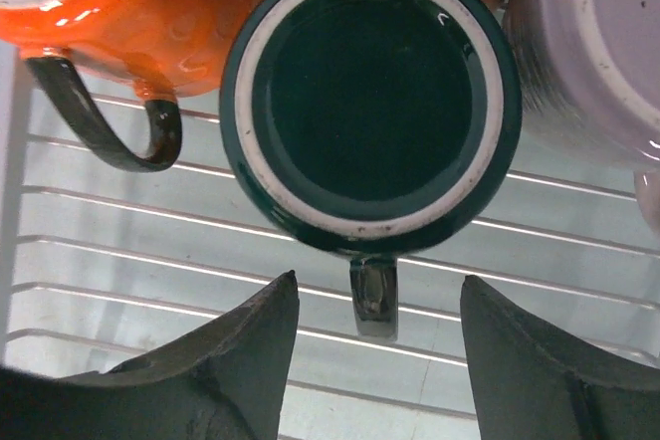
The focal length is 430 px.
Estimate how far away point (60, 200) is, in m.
0.25
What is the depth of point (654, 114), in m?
0.11
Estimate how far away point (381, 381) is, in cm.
25.3
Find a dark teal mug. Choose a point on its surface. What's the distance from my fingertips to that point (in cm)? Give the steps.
Where the fingertips would meet: at (378, 282), depth: about 14.9 cm
Dark teal mug: at (371, 85), depth: about 11.2 cm
Forward = object depth - fingertip depth = 11.2 - 14.9 = -3.7 cm
Right of the fingertips: about -0.1 cm
Down from the fingertips: about -5.6 cm
Total distance = sqrt(forward^2 + right^2 + down^2) = sqrt((-3.7)^2 + (-0.1)^2 + (-5.6)^2) = 6.7 cm
